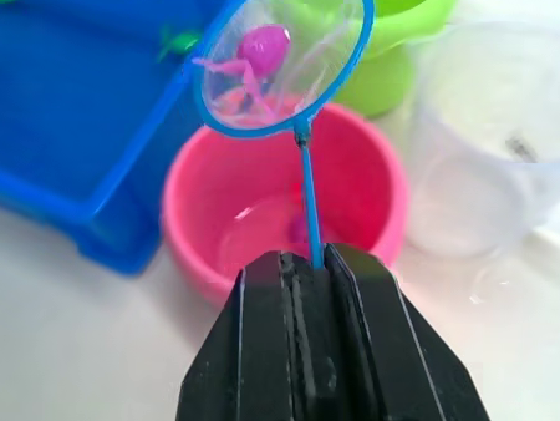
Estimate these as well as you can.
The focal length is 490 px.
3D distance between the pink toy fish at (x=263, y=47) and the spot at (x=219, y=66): 0.02 meters
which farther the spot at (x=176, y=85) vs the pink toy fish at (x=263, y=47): The spot at (x=176, y=85)
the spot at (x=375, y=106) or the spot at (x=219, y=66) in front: The spot at (x=219, y=66)
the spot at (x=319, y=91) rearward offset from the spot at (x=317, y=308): 0.10 meters
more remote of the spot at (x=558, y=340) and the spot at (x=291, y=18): The spot at (x=558, y=340)
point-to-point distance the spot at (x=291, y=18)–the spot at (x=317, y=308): 0.14 meters
